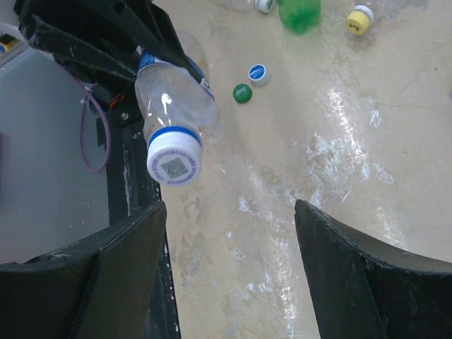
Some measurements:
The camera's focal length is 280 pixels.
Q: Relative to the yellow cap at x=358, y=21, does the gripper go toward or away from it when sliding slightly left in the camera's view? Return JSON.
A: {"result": "away from"}
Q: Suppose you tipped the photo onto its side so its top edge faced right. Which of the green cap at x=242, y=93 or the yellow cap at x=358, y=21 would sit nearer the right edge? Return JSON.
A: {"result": "the yellow cap"}
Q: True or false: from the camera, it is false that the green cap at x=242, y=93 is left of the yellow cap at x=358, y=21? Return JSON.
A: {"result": "false"}
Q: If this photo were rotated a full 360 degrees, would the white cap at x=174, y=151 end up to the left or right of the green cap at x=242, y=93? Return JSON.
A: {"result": "left"}
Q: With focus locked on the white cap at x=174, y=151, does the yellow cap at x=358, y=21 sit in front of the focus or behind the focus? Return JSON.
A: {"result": "behind the focus"}
